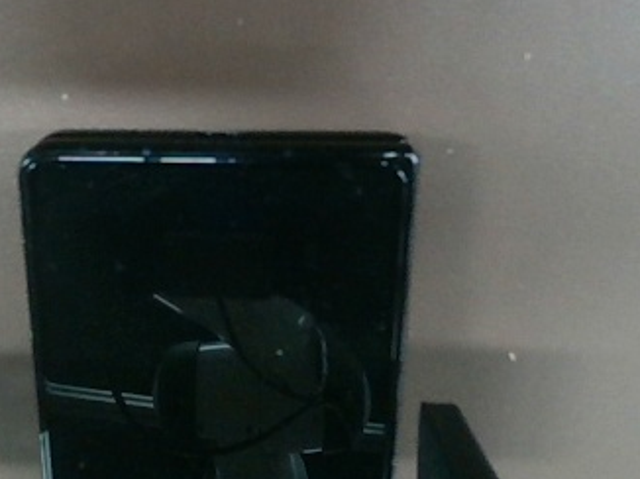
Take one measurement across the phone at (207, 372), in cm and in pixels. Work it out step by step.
Actual size: about 6.9 cm
Endpoints: (36, 372), (399, 372)
Apparent size = 399 - 36 = 363 px
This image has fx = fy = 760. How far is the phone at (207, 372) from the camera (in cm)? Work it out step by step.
Depth = focal length * actual size / apparent size = 760 * 6.9 / 363 = 14.4 cm
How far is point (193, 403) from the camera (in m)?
0.144
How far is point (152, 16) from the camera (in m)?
0.135
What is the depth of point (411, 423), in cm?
16.2
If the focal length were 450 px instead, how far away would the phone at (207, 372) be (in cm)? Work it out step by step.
Depth = focal length * actual size / apparent size = 450 * 6.9 / 363 = 8.6 cm
